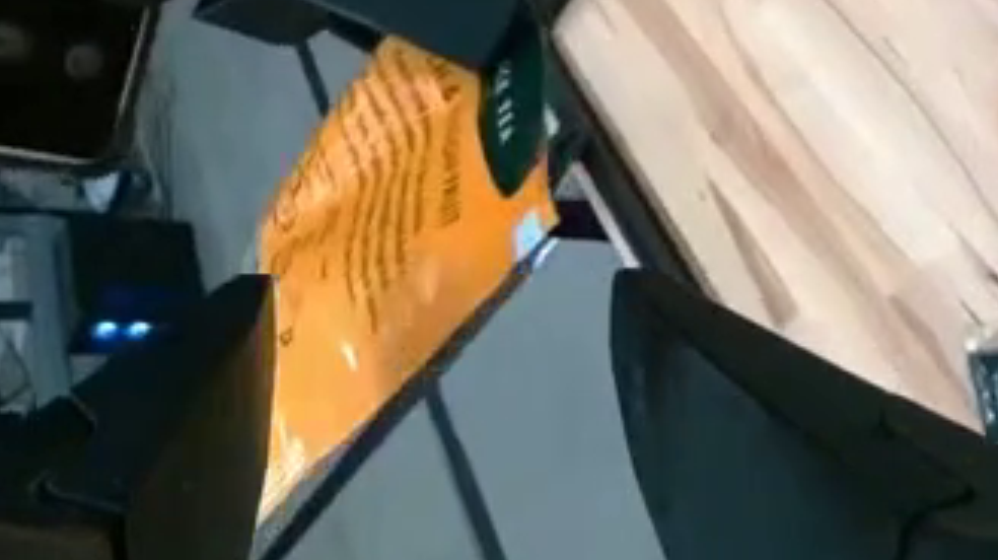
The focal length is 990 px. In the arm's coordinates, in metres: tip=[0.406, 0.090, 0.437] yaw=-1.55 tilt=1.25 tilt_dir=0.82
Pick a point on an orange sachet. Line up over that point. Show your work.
Orange sachet: pixel (400, 251)
Going straight down, the gripper lands at: (452, 321)
Error right in the image ~ -0.009 m
Error up in the image ~ 0.011 m
Image right, in the arm's axes = (cos(yaw), sin(yaw)) = (cos(-1.55), sin(-1.55)) = (0.021, -1.000)
Image up, in the arm's axes = (-sin(yaw), cos(yaw)) = (1.000, 0.021)
Move = error right * image right + error up * image up = -0.009 * (0.021, -1.000) + 0.011 * (1.000, 0.021) = (0.011, 0.009) m
New position = tip + move = (0.406, 0.090) + (0.011, 0.009) = (0.417, 0.099) m
Distance to move = sqrt(0.011**2 + 0.009**2) = 0.014 m
Already lined up (within 0.02 m)? 0.014 < 0.02, so yes
